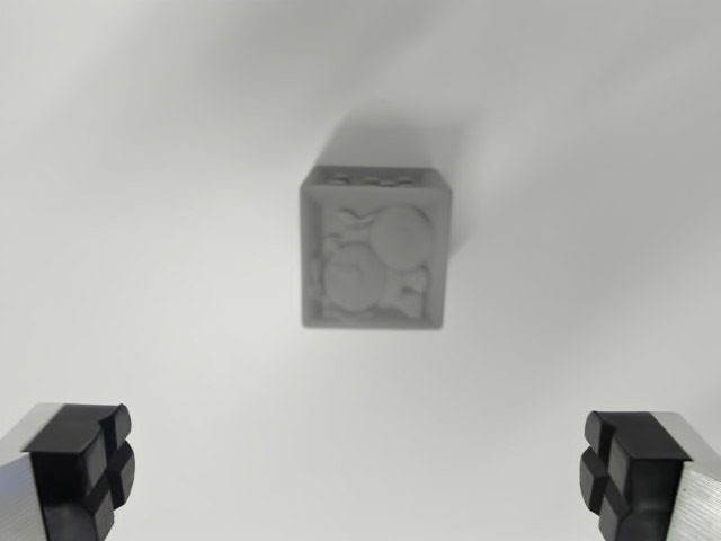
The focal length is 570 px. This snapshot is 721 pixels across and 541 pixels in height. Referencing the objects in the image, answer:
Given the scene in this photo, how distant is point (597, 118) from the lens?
0.239 metres

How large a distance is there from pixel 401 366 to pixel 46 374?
0.173 m

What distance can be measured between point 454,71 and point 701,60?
0.099 m

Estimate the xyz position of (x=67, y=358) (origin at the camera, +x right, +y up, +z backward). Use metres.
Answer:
(-0.146, -0.042, -0.277)

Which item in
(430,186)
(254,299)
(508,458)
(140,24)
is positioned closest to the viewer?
(430,186)

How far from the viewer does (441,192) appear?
0.201m

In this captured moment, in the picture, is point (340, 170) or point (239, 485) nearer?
point (340, 170)

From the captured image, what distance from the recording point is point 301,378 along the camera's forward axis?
0.279 metres

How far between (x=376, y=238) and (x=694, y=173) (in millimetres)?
144

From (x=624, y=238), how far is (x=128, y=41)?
22.5 cm

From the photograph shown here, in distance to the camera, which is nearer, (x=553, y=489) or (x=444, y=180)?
(x=444, y=180)

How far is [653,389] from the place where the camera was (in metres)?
0.278

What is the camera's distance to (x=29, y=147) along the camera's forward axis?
0.805 feet

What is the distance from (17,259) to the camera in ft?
0.859

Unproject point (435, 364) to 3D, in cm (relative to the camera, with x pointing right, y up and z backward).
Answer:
(3.2, -4.5, -27.6)

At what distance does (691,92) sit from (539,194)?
0.071 meters

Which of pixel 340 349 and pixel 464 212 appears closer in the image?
pixel 464 212

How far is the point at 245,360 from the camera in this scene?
0.276m

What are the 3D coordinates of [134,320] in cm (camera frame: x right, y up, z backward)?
(-11.1, -2.3, -27.1)

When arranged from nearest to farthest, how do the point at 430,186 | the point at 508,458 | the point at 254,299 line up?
the point at 430,186, the point at 254,299, the point at 508,458

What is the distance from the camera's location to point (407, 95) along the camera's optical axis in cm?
23.7

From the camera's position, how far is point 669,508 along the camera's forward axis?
0.091 metres

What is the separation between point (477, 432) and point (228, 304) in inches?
5.43
